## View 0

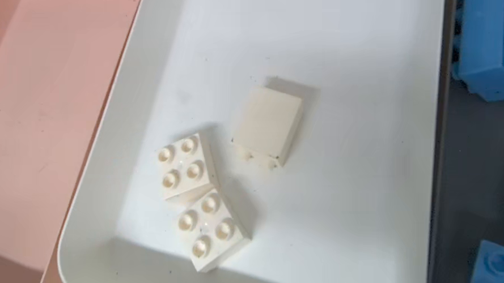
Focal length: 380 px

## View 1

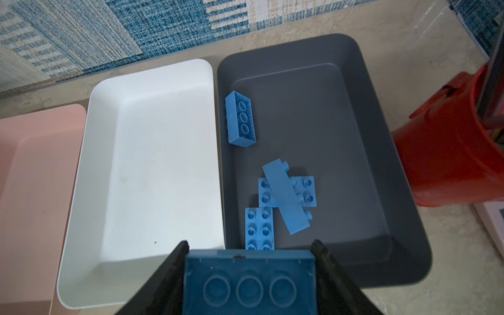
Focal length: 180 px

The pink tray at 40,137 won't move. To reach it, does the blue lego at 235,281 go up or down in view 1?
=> up
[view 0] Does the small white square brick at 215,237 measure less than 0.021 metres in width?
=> no
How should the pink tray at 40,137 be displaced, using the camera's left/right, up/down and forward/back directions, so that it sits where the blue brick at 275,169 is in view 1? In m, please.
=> right: 0.379; down: 0.042; back: 0.129
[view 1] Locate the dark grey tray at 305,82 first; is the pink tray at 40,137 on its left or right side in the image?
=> left
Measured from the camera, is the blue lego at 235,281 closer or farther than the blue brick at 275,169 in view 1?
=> closer
